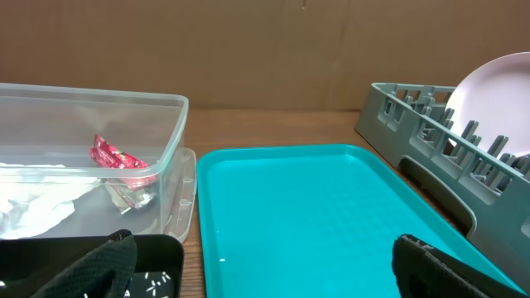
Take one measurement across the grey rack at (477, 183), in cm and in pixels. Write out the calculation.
Real span ≈ 13.2 cm
Edges: (439, 200), (501, 135)
Span in the image = √((501 - 439)² + (200 - 135)²) = 90 px
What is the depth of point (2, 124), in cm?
35.2
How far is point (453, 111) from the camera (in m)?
0.505
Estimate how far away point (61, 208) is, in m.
0.242
